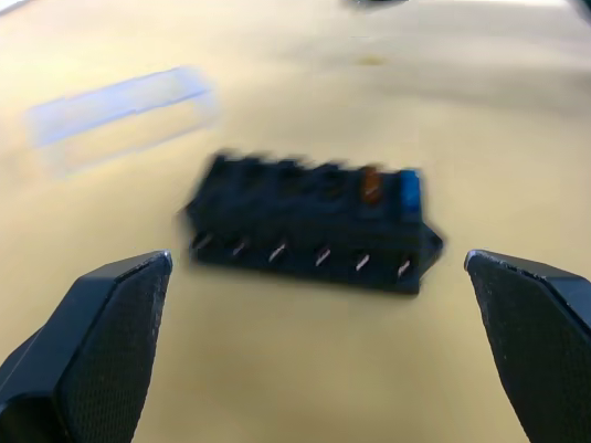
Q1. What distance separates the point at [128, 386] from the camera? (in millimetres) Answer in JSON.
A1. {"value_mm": 74}

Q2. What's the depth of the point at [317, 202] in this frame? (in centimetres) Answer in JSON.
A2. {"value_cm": 16.8}

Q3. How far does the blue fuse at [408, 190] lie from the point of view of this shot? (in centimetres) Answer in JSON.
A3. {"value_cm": 16.6}

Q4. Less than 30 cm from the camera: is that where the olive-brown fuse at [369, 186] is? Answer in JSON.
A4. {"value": true}

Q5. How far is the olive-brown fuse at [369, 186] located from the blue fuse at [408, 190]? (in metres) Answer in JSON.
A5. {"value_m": 0.014}

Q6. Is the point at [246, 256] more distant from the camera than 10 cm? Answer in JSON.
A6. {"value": true}

